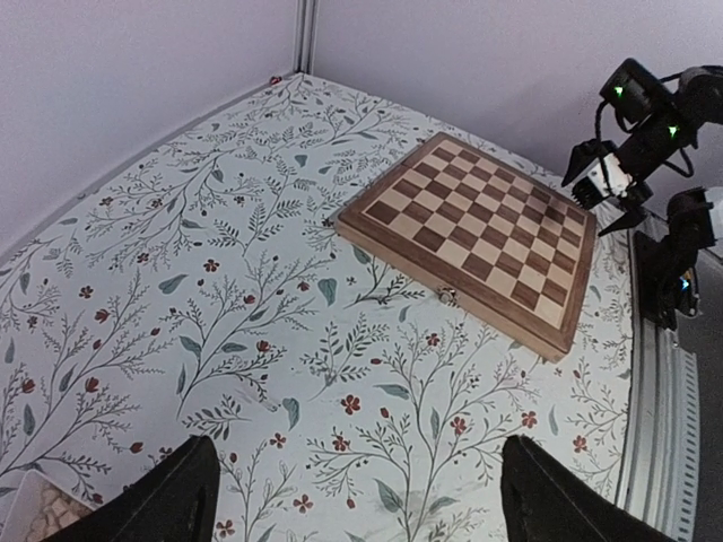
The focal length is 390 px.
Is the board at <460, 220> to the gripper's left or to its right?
Right.
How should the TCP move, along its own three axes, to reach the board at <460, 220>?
120 millimeters to the right; 57 millimeters down; 364 millimeters forward.
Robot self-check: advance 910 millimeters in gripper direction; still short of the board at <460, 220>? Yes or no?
No.
